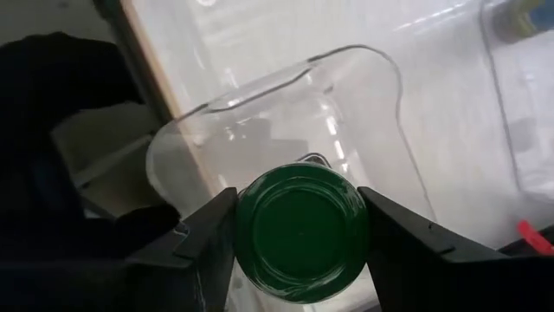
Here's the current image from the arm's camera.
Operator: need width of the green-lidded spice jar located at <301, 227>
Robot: Just about 1.8 in.
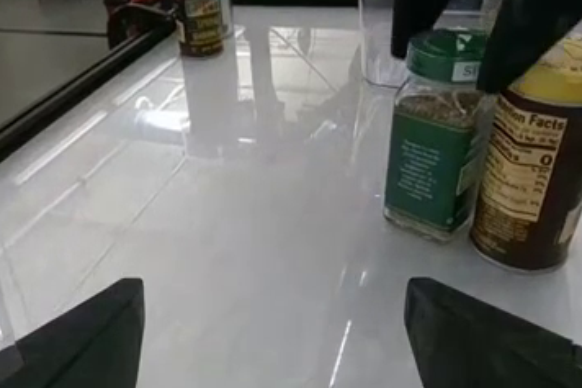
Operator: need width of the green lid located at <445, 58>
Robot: Just about 1.3 in.
